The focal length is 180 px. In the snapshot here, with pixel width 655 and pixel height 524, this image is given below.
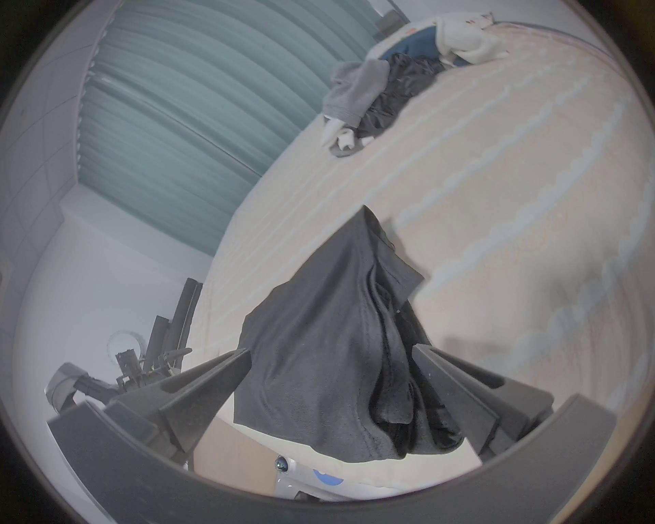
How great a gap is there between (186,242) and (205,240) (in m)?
0.348

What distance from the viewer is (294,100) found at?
106.7cm

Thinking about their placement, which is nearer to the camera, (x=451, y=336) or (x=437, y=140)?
(x=451, y=336)

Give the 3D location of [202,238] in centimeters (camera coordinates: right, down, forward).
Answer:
(-172.8, -33.1, 212.4)

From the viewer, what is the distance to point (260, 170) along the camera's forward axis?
5.028 feet

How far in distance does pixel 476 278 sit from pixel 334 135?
343 millimetres

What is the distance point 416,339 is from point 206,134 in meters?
1.943

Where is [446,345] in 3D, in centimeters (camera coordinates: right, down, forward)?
(8.3, 5.8, 10.3)

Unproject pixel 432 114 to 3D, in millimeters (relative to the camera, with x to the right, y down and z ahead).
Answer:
(168, -235, 204)

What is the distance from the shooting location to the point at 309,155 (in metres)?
0.548

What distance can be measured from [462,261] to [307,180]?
0.420 m

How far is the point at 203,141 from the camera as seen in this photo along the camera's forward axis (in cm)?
120.2

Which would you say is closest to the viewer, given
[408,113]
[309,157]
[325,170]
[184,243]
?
[408,113]

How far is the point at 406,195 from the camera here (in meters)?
0.185

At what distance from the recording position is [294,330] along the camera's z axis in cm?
19.2

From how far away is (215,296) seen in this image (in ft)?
2.154

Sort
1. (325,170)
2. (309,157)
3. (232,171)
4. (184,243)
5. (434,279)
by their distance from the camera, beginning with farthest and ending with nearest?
(184,243)
(232,171)
(309,157)
(325,170)
(434,279)

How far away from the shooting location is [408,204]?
17.9cm

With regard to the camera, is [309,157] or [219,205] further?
[219,205]

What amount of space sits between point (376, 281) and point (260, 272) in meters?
0.322

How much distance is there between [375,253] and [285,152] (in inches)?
48.30

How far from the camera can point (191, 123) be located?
104.0 centimetres

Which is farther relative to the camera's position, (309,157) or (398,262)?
(309,157)
